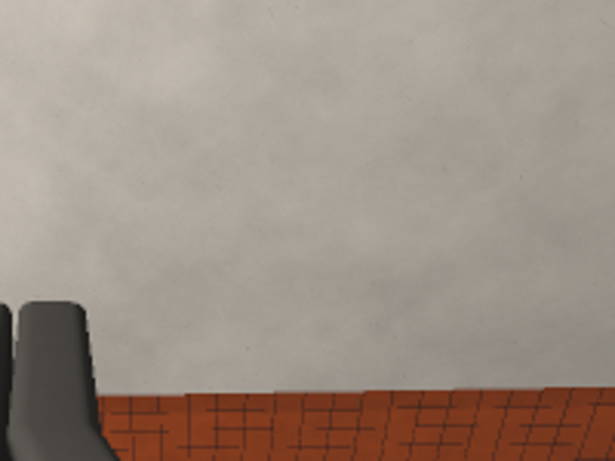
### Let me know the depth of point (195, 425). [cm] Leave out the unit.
172

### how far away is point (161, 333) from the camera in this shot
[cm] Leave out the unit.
58

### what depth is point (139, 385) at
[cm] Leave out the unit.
61

